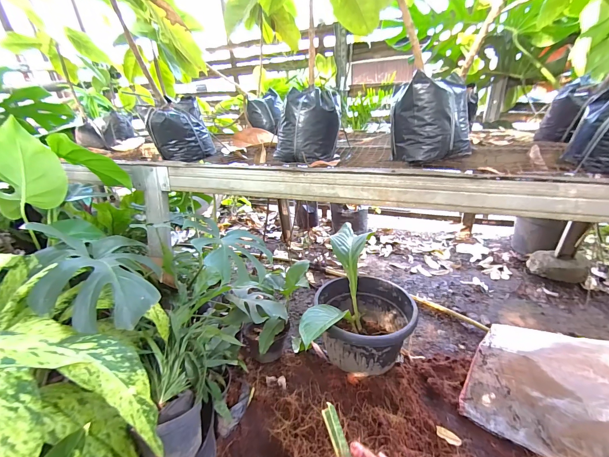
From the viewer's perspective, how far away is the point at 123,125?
1.683m

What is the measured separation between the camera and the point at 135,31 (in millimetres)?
1333

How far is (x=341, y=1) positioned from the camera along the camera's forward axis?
0.817 m

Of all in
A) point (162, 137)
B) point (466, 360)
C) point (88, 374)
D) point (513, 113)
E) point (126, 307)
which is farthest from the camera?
point (513, 113)

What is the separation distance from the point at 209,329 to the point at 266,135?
0.746 metres

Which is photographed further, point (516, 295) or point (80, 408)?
point (516, 295)

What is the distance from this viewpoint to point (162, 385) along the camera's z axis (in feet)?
2.125

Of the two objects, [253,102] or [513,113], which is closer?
[253,102]

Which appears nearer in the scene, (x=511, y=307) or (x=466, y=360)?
(x=466, y=360)

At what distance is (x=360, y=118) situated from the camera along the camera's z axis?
1.768 meters

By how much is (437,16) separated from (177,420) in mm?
1713

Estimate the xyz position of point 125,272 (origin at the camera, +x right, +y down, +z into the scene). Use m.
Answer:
(-0.393, 0.096, 0.633)

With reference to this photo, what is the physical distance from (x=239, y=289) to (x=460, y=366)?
2.647 feet

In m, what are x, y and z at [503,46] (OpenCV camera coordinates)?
(0.935, -0.856, 1.451)

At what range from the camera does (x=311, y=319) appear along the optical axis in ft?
3.002

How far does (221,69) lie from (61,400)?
207.3 cm

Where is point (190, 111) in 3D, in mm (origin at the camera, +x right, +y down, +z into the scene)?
(-369, -375, 951)

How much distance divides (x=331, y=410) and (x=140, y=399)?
0.374m

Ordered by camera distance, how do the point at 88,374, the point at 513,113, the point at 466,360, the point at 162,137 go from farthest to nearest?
the point at 513,113 > the point at 466,360 > the point at 162,137 > the point at 88,374

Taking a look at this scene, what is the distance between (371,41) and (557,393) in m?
1.727

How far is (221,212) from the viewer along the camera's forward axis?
7.797 ft

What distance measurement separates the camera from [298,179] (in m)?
0.767

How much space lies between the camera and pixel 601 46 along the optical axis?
3.750 feet
